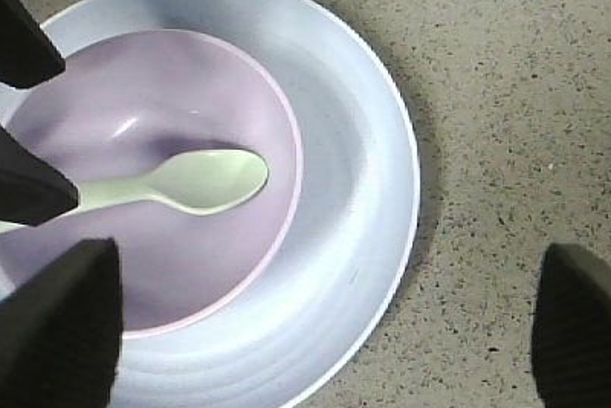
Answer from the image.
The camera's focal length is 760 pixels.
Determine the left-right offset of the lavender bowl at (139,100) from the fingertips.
left: 9.1 centimeters
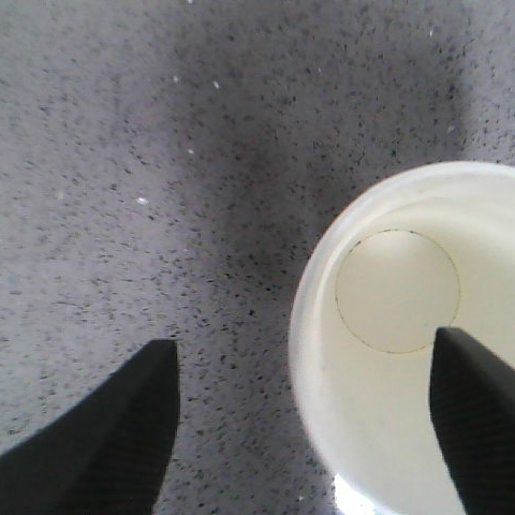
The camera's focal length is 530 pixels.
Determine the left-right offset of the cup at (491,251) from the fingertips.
right: 6.6 centimeters
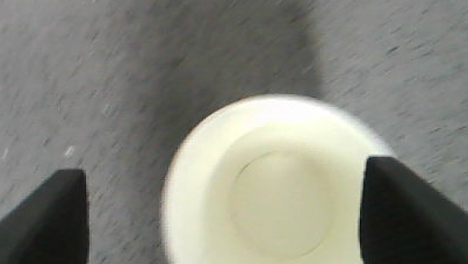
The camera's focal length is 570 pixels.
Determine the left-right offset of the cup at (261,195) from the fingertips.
right: 2.4 centimeters
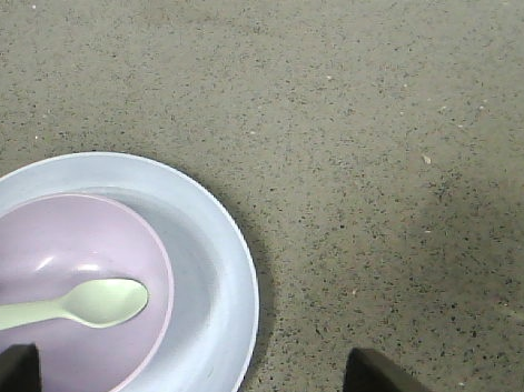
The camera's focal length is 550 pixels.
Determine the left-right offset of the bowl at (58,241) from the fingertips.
left: 8.9 centimeters
